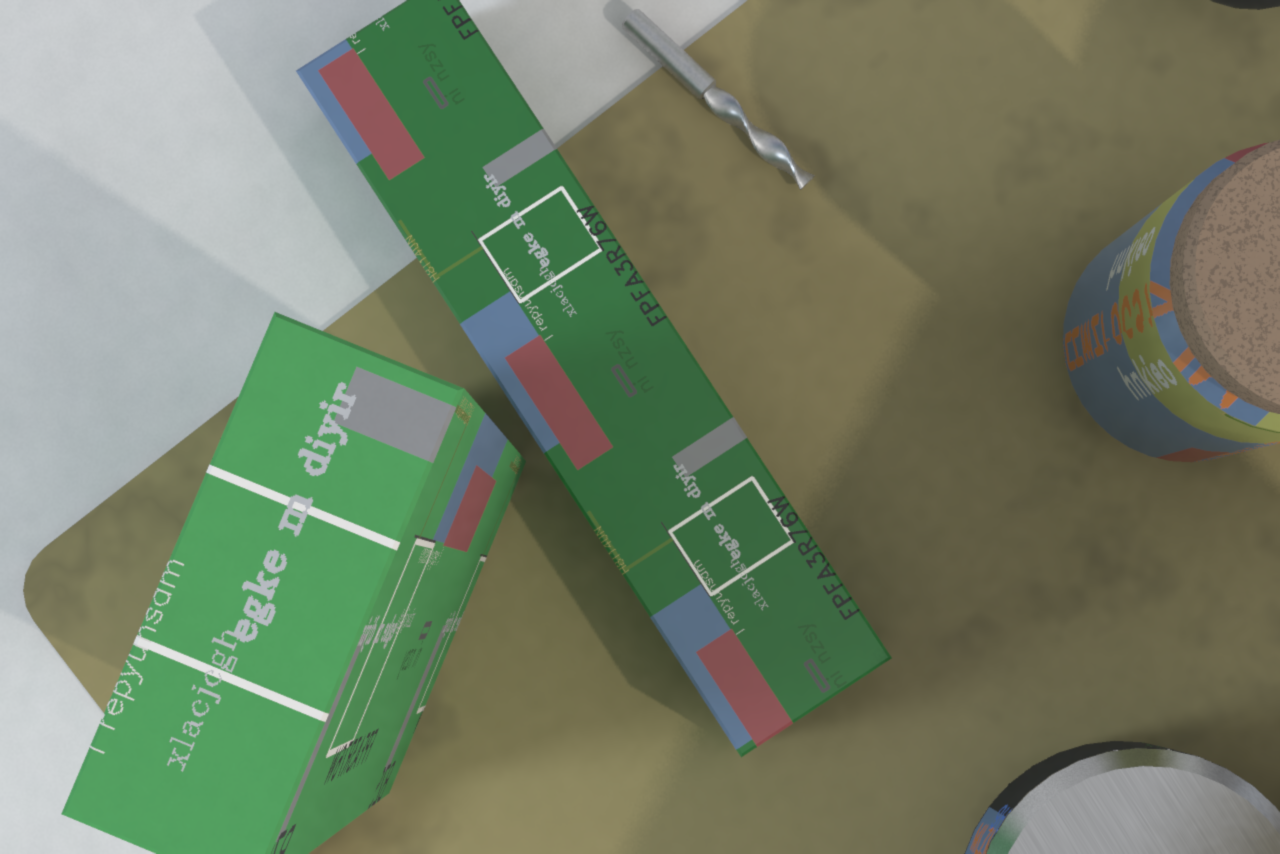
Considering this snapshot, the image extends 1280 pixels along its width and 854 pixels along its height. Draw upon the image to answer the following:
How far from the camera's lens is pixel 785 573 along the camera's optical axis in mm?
502

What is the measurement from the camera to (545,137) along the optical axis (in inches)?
20.14

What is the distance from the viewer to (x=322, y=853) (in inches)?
21.01

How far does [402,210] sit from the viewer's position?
1.674 ft

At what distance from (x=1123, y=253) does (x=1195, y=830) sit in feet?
0.460

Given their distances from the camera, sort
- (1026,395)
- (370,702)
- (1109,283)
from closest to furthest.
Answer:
(370,702)
(1109,283)
(1026,395)

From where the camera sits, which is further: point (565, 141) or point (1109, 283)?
point (565, 141)

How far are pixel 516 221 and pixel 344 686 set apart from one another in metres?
0.181

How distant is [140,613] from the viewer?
53.9 centimetres

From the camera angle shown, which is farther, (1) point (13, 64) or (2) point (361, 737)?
(1) point (13, 64)

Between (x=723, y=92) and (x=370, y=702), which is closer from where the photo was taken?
(x=370, y=702)

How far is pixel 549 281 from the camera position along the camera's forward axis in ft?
1.668

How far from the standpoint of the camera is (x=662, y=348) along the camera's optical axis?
0.507m

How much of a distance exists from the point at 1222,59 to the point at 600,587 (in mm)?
217

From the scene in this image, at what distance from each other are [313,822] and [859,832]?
0.186m

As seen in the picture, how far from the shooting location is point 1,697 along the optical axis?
539 millimetres

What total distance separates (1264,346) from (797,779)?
177 millimetres

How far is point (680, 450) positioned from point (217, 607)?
17.5 cm

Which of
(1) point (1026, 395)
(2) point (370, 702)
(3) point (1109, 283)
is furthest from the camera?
(1) point (1026, 395)

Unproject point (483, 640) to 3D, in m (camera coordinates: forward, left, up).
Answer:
(0.538, 0.041, -0.056)

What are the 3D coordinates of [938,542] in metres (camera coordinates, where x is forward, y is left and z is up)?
(0.540, -0.078, -0.030)

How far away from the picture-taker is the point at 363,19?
554 mm

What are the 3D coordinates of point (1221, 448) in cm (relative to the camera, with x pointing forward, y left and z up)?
(49.1, -13.8, -0.5)
